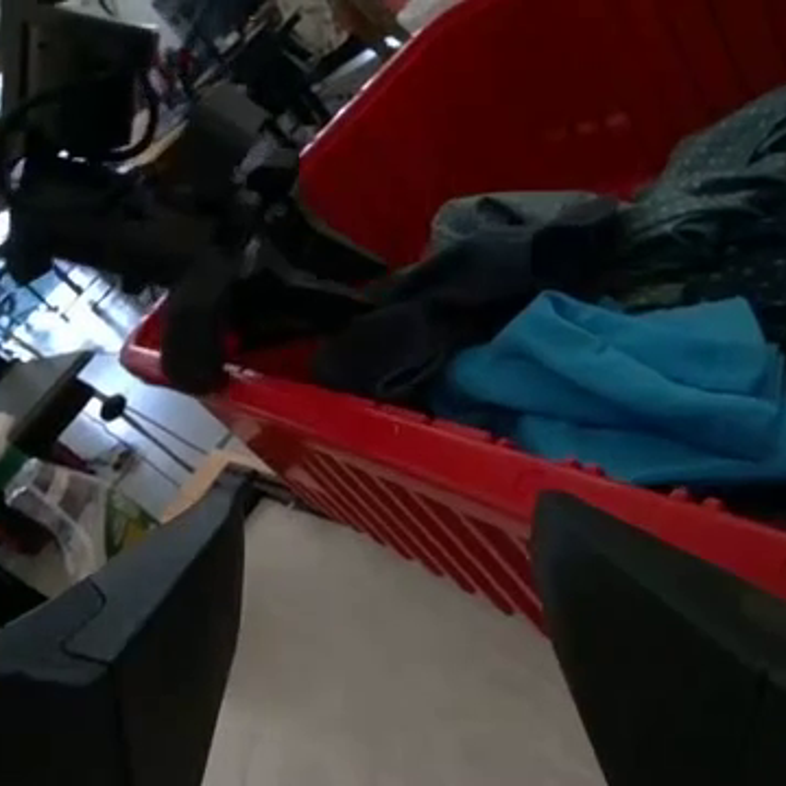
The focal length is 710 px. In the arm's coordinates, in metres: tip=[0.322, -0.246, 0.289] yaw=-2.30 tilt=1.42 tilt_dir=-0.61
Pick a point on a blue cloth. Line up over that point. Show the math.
Blue cloth: at (649, 394)
Going straight down, the gripper lands: below the image
Gap right in the image: about 0.048 m
Gap up in the image: about 0.152 m
Image right, in the arm's axes = (cos(yaw), sin(yaw)) = (cos(-2.30), sin(-2.30)) = (-0.666, -0.746)
Image up, in the arm's axes = (-sin(yaw), cos(yaw)) = (0.746, -0.666)
Move = gap right * image right + gap up * image up = 0.048 * (-0.666, -0.746) + 0.152 * (0.746, -0.666) = (0.081, -0.137) m
Goal = tip + move = (0.322, -0.246) + (0.081, -0.137) = (0.403, -0.383) m
Length of the move = sqrt(0.081^2 + (-0.137)^2) = 0.159 m
Lined up before the move (within 0.02 m)? 0.159 >= 0.02, so no
